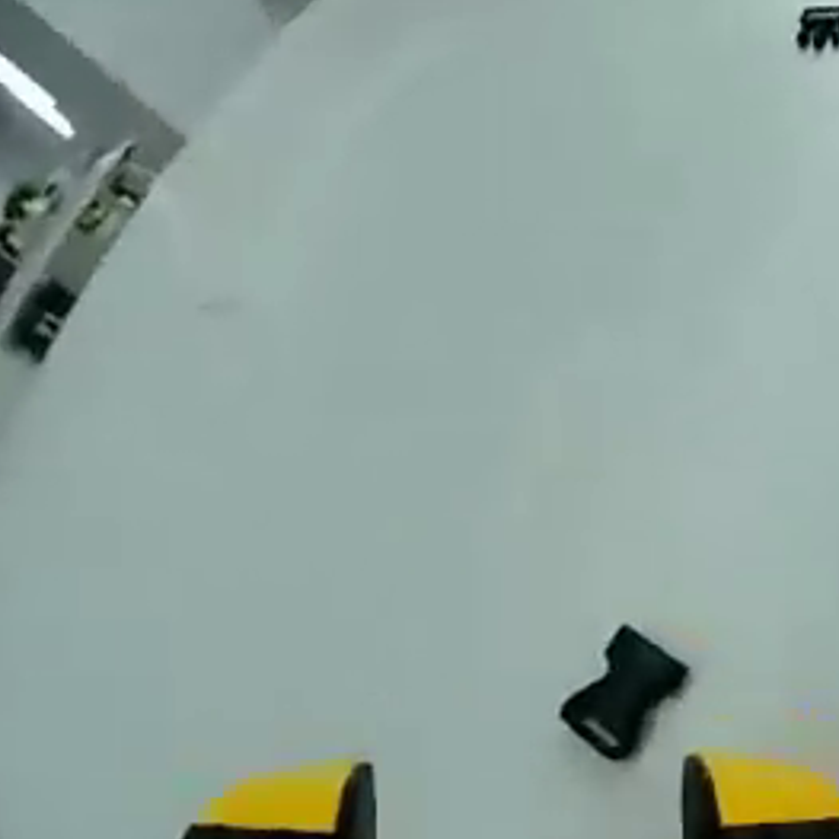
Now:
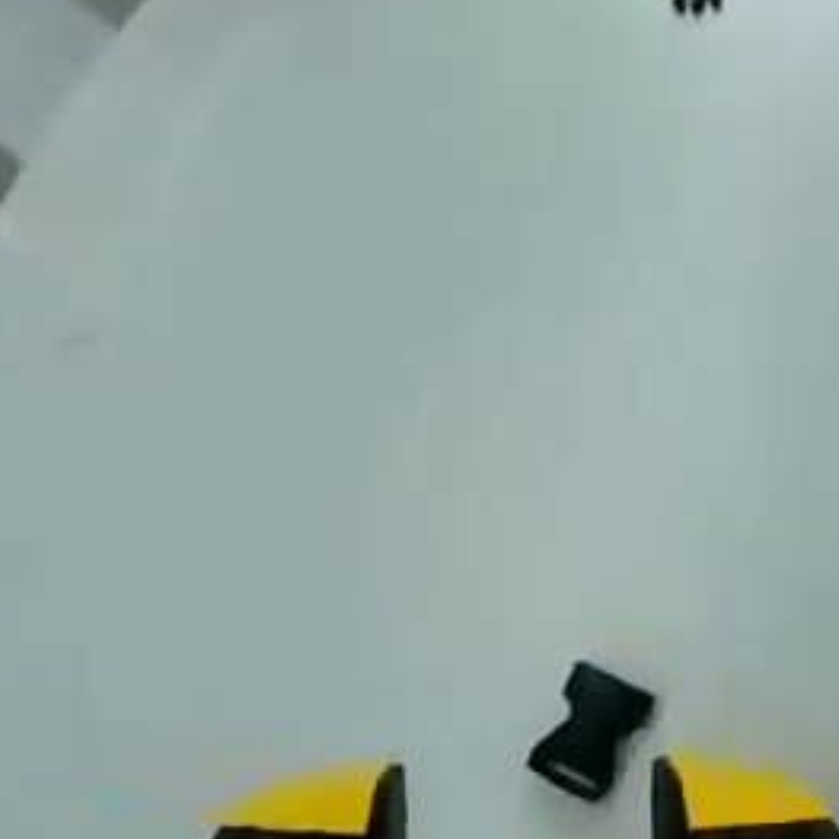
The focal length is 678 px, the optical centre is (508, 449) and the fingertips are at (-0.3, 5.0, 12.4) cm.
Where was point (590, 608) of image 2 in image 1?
[645, 579]
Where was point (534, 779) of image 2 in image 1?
[565, 731]
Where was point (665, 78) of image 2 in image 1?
[787, 106]
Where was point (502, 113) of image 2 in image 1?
[633, 129]
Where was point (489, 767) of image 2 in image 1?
[526, 716]
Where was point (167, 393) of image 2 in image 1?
[293, 361]
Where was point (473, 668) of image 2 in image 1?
[527, 622]
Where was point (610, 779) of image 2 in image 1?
[637, 740]
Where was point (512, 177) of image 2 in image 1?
[634, 188]
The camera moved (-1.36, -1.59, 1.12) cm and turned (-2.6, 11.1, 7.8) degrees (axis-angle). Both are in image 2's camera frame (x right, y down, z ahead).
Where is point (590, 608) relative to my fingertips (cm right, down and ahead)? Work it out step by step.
In image 1: (645, 579)
Lens distortion: small
Corrected for the turn = (645, 579) rotated by (2.6, -11.1, -7.8) degrees = (525, 534)
Shift in y = 534 - 608 = -74 px
Pixels from centre = 534 - 449 = 85 px
Depth = (focal length * move down - pixels from centre * move ahead) / shift = (678 * (-1.59) - 85 * 1.12) / (-74) = (-1078.02 - 95.2) / (-74) = -1173.22 / (-74) = 15.9 cm
Right of the camera = (x - centre x) * depth / focal length = (590 - 508) * 15.9 / 678 = 1.9 cm
Down from the camera = (y - centre y) * depth / focal length = (608 - 449) * 15.9 / 678 = 3.7 cm
Offset = (right, down, depth) - fingertips = (1.9, 3.7, 15.9) - (-0.3, 5.0, 12.4) = (2.2, -1.3, 3.5) cm
Would closing now pinch that exact spot? no
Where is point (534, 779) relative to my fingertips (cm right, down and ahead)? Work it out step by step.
In image 1: (565, 731)
Lens distortion: too large to triangulate
Depth ~ 15.0 cm
Right of the camera ~ 0.6 cm
Down from the camera ~ 8.0 cm
Offset = (right, down, depth) - fingertips = (0.6, 8.0, 15.0) - (-0.3, 5.0, 12.4) = (0.9, 3.0, 2.6) cm
Would closing now pinch that exact spot? no
